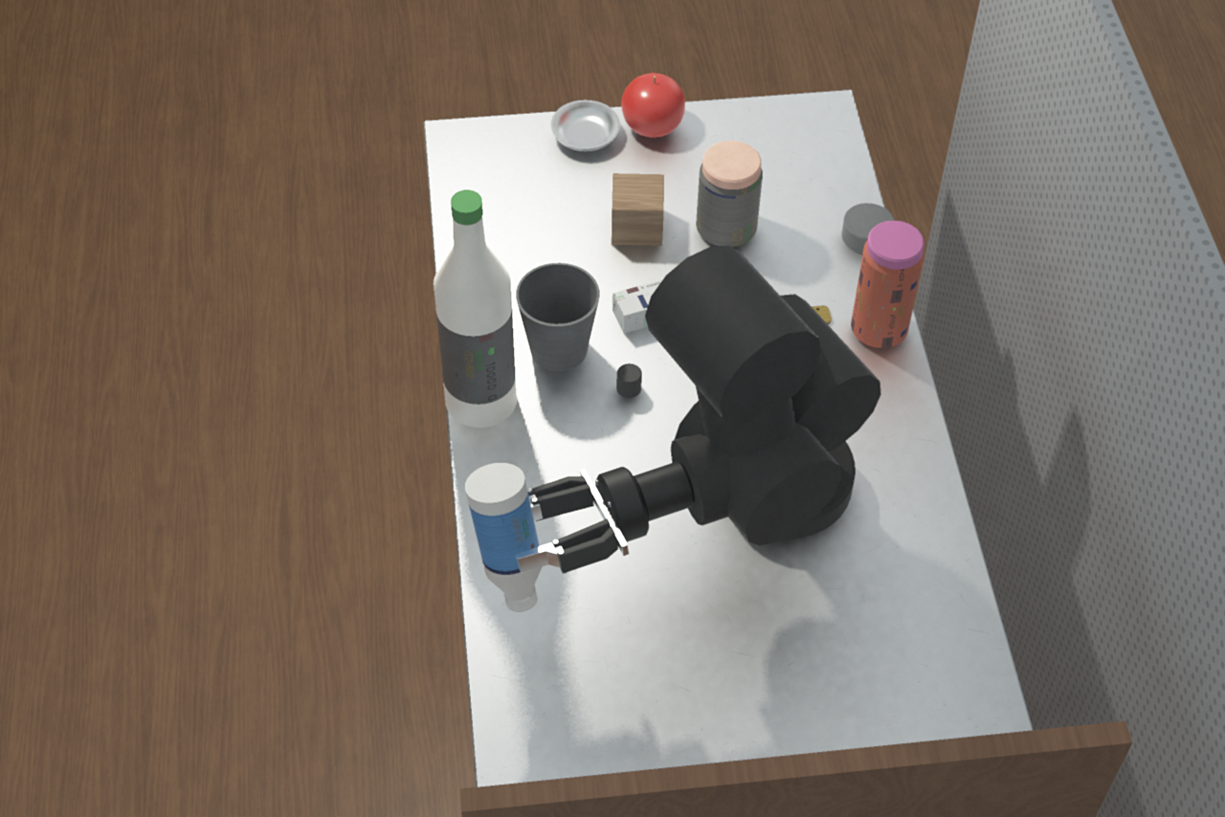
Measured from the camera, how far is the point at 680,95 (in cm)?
216.4

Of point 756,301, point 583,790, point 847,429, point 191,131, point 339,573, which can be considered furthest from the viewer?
point 191,131

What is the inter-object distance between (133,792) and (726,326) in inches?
58.60

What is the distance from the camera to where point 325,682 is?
2.784 m

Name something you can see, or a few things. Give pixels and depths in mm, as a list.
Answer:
- cylinder [862, 224]: 2081 mm

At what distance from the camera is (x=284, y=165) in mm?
3448

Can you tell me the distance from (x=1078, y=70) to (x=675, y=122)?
1.633 ft

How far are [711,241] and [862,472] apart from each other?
1.132 feet

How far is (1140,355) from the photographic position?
69.44 inches

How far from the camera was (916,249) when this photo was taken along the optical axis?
1.899 meters

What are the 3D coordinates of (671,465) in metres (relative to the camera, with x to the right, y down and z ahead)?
(0.054, 0.052, 1.691)

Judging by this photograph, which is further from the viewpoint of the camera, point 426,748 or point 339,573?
point 339,573

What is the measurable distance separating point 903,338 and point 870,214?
17.0 centimetres

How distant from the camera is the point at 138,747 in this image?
8.907ft

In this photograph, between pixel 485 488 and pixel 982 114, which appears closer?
pixel 485 488

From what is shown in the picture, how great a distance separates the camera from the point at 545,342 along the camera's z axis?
193.1cm

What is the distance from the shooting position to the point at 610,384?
1.970 m

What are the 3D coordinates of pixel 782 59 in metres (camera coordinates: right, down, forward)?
(0.335, -0.688, 3.640)
